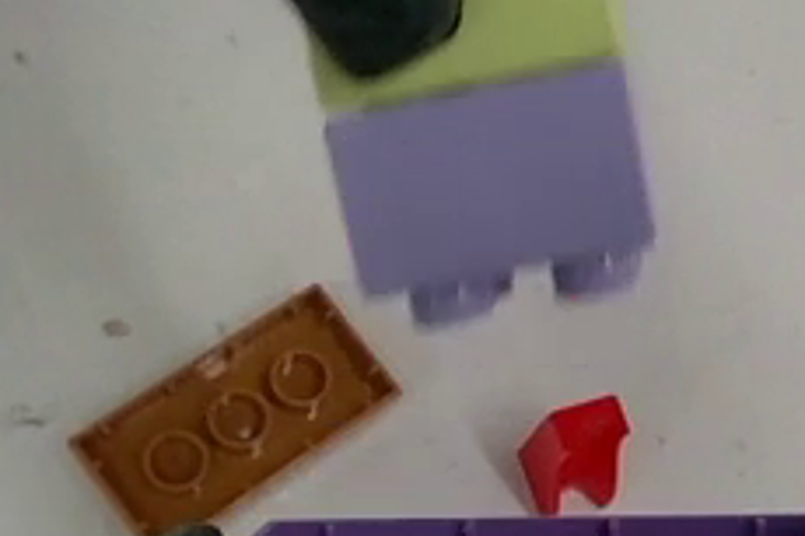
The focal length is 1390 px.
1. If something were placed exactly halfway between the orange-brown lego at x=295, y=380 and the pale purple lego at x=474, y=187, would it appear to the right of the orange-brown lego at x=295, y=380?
yes
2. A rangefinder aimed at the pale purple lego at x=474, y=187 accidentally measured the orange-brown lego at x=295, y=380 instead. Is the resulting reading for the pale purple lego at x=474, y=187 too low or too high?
too high
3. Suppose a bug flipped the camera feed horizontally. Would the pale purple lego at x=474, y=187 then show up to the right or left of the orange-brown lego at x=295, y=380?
left
